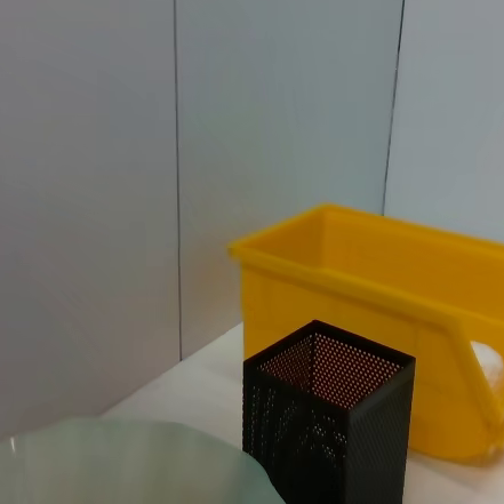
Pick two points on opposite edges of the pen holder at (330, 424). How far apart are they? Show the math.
Real size ≈ 9.6 cm
Edges: (243, 409), (410, 416)
Apparent size = √((410 - 243)² + (416 - 409)²) = 167 px
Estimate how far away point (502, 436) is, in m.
0.45
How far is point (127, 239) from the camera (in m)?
0.52
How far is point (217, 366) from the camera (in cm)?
60.5
